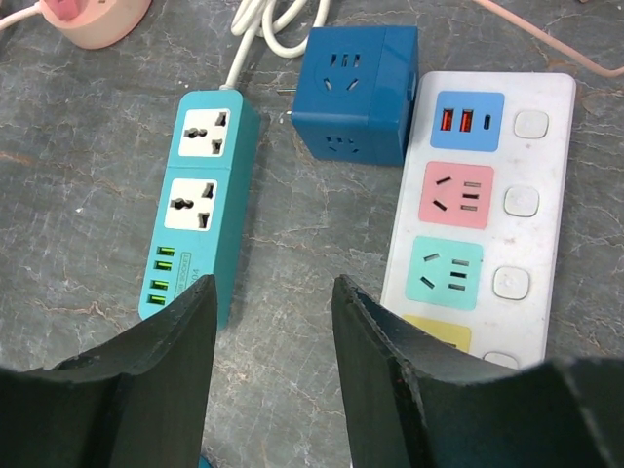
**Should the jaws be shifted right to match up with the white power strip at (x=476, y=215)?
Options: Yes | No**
Yes

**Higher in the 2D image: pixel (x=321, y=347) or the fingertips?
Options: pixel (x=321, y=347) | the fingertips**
the fingertips

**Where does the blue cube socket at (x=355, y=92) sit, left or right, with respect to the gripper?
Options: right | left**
right

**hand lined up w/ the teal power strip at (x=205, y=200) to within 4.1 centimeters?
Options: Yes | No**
No

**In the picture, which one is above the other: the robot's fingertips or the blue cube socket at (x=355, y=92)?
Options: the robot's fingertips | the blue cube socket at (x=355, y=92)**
the blue cube socket at (x=355, y=92)

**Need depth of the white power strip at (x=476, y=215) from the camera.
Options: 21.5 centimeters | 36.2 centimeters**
21.5 centimeters

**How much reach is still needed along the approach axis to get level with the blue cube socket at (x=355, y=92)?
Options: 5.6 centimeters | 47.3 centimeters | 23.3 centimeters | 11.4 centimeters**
11.4 centimeters

